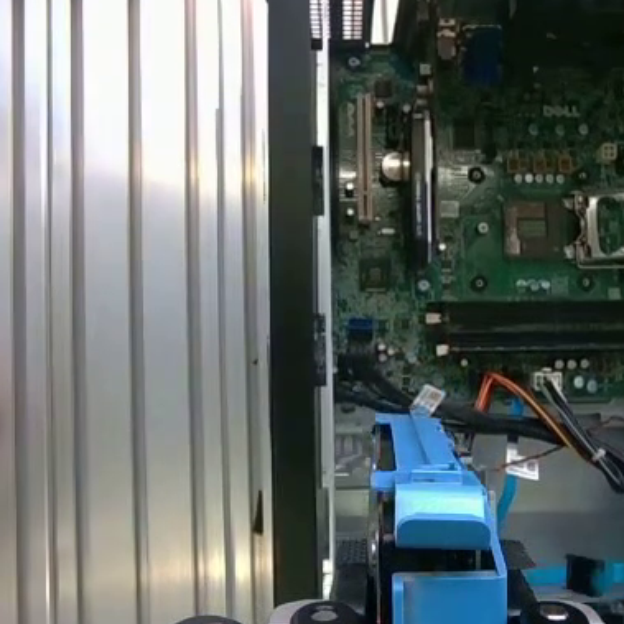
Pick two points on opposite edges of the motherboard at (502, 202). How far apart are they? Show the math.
Actual size ≈ 20.5 cm
Edges: (496, 369), (508, 75)
Size in the image = √((508 − 496)² + (369 − 75)²) = 294 px
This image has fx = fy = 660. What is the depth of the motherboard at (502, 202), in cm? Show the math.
Distance = focal length × actual size ÷ size in the image = 660 × 20.5 ÷ 294 = 46.0 cm
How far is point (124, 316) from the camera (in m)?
0.453
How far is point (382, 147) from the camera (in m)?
0.445
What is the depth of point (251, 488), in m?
0.455
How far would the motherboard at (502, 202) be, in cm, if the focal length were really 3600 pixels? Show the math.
Distance = focal length × actual size ÷ size in the image = 3600 × 20.5 ÷ 294 = 251.0 cm
